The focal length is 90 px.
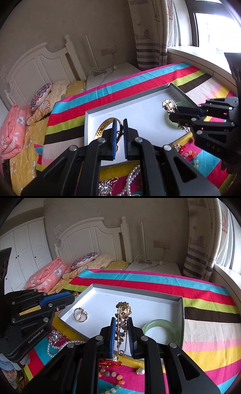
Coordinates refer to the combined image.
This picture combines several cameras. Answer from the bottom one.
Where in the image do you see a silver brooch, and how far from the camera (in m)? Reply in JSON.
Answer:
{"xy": [56, 337], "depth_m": 0.180}

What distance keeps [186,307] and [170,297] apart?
0.193 ft

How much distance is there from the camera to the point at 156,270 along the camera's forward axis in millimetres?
761

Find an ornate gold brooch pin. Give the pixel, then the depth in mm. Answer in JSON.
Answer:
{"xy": [123, 315], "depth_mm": 120}

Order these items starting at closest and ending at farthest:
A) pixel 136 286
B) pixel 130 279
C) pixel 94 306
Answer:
pixel 94 306 < pixel 136 286 < pixel 130 279

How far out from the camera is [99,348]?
0.066 m

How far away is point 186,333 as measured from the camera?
0.155 m

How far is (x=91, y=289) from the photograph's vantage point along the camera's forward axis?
12.62 inches

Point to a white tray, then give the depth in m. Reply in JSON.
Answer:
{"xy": [105, 296], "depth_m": 0.298}

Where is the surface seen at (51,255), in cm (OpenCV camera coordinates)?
(-167.2, -99.9, 159.8)

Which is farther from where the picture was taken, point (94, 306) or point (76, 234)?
point (76, 234)

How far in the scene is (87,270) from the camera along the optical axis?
50.3 cm

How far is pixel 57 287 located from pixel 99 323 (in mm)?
904

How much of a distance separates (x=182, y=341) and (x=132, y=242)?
42.67 inches

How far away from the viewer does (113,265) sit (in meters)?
0.980

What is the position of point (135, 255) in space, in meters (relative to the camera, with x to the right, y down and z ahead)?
(0.174, -0.498, 1.020)

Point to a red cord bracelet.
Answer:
(110,363)

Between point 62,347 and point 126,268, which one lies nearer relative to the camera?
point 62,347

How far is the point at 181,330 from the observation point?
142 mm

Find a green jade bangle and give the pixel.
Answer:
(159, 330)

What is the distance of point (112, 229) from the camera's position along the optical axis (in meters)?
0.872

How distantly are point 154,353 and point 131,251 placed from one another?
1.122 metres

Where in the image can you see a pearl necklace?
(60, 347)
